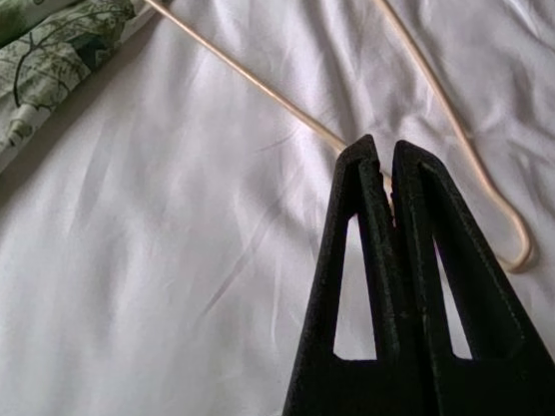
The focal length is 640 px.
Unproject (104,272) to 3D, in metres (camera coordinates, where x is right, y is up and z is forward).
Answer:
(-0.080, -0.030, 0.311)

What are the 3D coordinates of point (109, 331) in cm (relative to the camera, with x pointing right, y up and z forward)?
(-7.4, -5.5, 29.5)

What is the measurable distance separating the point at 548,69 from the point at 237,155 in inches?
7.43

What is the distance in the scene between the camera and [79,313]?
301 mm

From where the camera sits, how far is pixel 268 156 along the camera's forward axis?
341 millimetres

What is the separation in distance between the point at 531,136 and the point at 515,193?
1.65 inches

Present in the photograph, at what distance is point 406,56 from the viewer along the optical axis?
370mm

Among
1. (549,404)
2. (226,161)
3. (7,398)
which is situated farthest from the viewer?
(226,161)

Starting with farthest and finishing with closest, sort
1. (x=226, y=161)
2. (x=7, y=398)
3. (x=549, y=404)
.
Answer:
1. (x=226, y=161)
2. (x=7, y=398)
3. (x=549, y=404)

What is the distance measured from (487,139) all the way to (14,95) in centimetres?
25.3

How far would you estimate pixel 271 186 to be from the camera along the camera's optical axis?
0.330 metres

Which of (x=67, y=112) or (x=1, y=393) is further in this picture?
(x=67, y=112)

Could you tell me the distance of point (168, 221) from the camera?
12.75 inches

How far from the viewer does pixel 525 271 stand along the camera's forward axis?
11.46 inches

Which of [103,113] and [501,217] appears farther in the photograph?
[103,113]

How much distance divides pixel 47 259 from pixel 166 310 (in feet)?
0.217

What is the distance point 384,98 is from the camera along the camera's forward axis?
0.354 m

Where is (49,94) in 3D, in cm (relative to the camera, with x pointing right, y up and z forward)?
(-12.2, 6.2, 35.6)

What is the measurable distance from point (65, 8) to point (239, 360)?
0.244 m

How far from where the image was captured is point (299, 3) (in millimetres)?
400

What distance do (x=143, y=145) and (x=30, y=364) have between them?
12.4 cm

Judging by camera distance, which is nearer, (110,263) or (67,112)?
(110,263)

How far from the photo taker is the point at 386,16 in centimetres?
38.9
